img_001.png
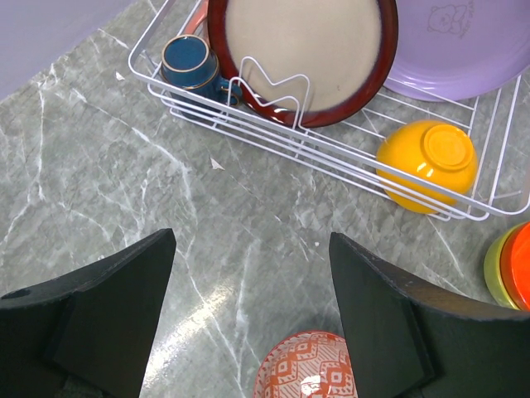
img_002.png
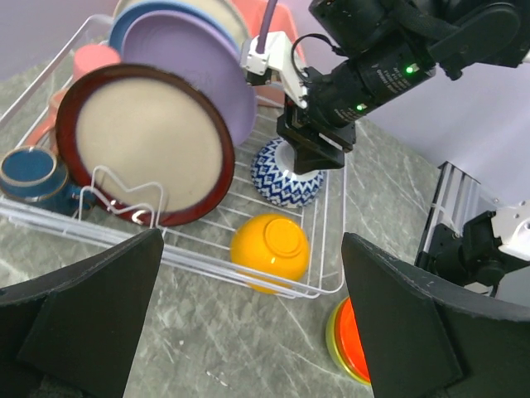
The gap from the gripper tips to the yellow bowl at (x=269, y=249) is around 0.25 meters.
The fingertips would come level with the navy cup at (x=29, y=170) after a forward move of 0.15 meters.
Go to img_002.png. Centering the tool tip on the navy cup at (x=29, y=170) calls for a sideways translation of 0.23 meters to the left.
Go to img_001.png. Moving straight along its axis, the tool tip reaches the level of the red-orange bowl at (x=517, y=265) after 0.07 meters.
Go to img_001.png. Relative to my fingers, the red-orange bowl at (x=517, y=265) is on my right.
